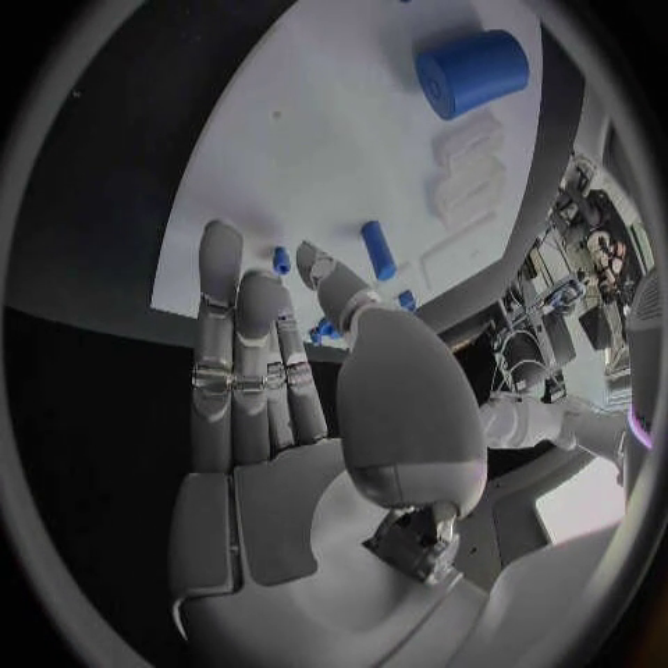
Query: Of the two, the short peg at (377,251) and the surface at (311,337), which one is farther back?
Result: The surface at (311,337).
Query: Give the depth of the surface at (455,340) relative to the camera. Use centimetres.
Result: 131 centimetres.
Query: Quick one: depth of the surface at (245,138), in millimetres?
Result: 70 millimetres.
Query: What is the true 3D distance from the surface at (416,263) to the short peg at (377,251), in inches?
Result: 5 inches.
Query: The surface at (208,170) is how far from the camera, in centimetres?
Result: 8 centimetres.
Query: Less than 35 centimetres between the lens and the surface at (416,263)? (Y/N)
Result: Y.
